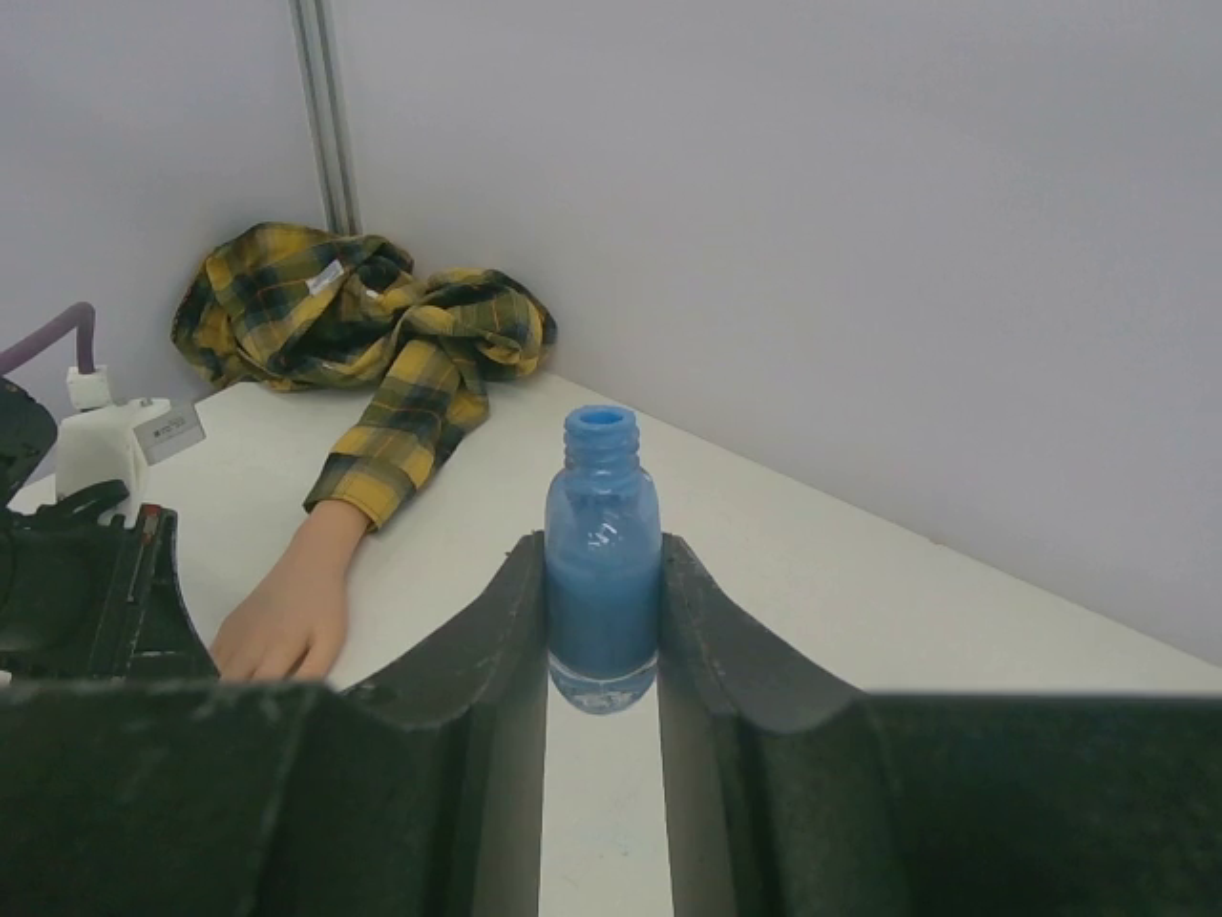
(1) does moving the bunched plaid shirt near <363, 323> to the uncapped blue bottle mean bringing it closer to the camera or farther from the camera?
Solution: closer
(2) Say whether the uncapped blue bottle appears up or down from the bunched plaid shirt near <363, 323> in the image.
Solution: down
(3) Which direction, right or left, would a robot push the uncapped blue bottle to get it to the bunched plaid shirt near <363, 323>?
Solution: left
